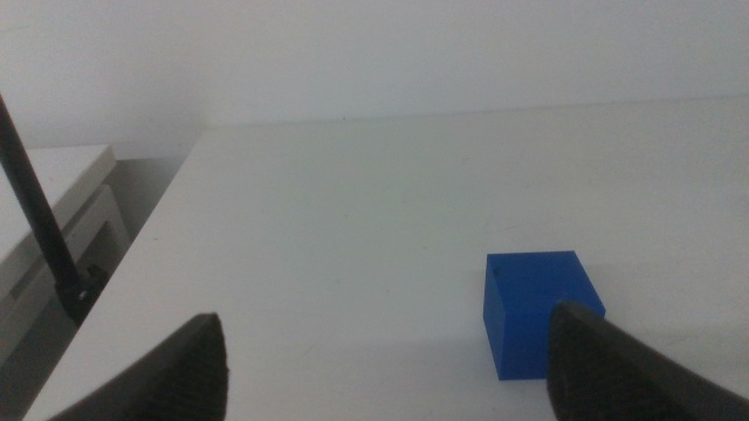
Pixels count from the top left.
How far in the gripper's pointing direction does the dark rod at 34,211 lie beyond the fingertips? Tell me briefly. -> Still 296 mm.
from the fingertips, is the blue cube at 541,310 under 70 mm away -> no
Sideways, where's the dark rod at 34,211 compared to the fingertips? Tell me briefly. -> Something like 274 mm left.
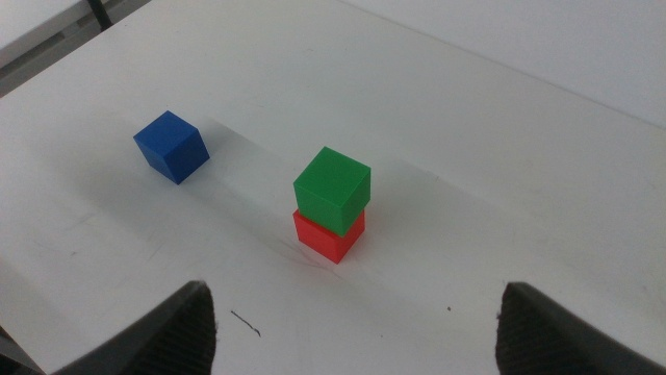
How far in the gripper's pointing direction does the green cube at 332,188 lie beyond the fingertips? Tell me briefly. -> Still 278 mm.
Sideways, where's the green cube at 332,188 compared to the fingertips? Tell me briefly. -> Something like 8 mm left.
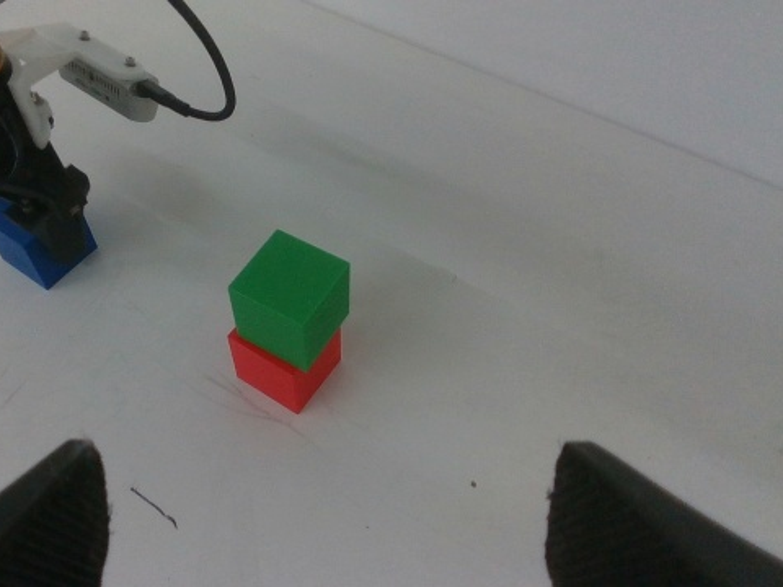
How far in the gripper's pointing direction does the green cube at 289,292 lie beyond the fingertips? Tell me briefly. -> Still 279 mm.
Sideways, where's the red cube at 283,367 compared to the fingertips? Tell me briefly. -> Something like 13 mm left.
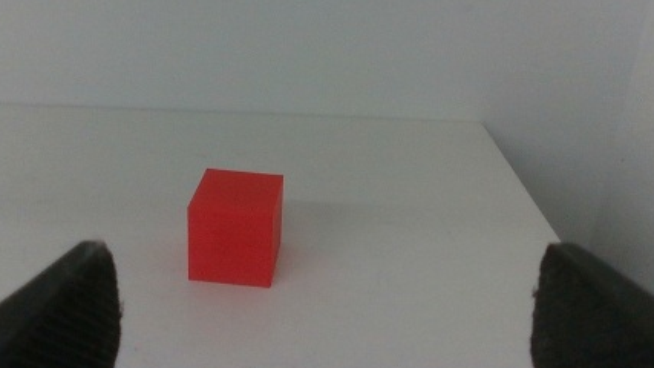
How far in the gripper's pointing direction does the red cube lie beyond the fingertips? Tell me briefly. -> Still 254 mm.
Sideways, where's the red cube compared to the fingertips? Tell me briefly. -> Something like 42 mm left.
